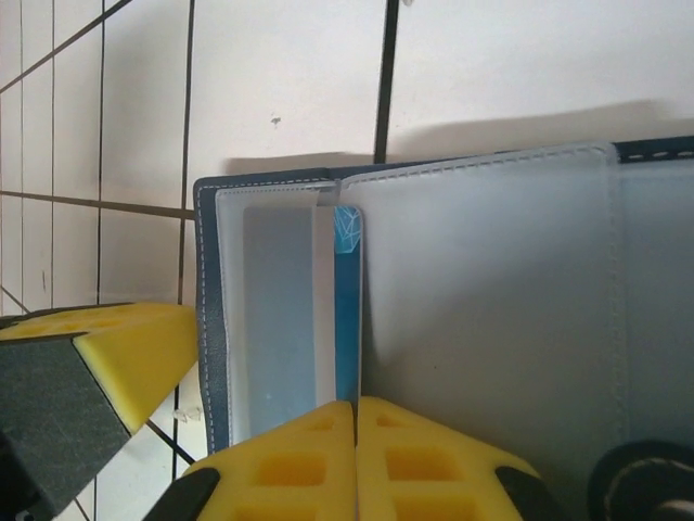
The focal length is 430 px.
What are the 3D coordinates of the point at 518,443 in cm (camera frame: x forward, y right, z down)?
(7.9, 3.2, 3.3)

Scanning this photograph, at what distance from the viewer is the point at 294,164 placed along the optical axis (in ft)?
0.412

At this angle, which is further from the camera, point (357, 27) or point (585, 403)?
point (357, 27)

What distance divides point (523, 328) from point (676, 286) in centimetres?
2.4

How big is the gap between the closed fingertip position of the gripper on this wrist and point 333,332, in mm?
21

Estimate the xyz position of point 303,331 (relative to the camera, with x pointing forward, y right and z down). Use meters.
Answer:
(0.109, -0.011, 0.017)

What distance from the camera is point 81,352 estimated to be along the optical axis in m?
0.127

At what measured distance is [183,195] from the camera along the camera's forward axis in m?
0.172

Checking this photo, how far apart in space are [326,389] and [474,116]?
69 mm

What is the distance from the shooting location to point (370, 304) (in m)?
0.099

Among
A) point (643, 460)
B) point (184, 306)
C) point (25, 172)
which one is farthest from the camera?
point (25, 172)

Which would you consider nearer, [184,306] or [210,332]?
[210,332]

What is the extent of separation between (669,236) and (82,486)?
16.5 centimetres

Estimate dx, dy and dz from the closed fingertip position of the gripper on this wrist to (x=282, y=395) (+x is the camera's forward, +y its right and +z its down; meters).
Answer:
(0.024, -0.020, 0.001)

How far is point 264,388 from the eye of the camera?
0.406ft

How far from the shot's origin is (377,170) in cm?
10.1

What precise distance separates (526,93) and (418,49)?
2.9 centimetres

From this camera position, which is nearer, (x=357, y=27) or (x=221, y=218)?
(x=357, y=27)

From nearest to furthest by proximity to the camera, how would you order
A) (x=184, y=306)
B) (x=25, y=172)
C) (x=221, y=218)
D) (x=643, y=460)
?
(x=643, y=460) → (x=221, y=218) → (x=184, y=306) → (x=25, y=172)

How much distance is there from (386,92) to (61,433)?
0.447 ft

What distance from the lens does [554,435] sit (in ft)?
0.246

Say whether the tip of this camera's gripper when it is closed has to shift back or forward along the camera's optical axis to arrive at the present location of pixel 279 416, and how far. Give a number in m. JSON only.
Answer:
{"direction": "forward", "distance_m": 0.026}

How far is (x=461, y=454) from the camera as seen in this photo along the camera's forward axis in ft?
0.220

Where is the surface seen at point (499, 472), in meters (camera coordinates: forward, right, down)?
(0.061, 0.022, 0.030)

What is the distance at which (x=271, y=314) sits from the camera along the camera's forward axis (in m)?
0.118

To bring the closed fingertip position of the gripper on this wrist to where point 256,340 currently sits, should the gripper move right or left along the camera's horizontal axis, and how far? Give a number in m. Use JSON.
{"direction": "left", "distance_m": 0.028}

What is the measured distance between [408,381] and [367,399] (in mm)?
11
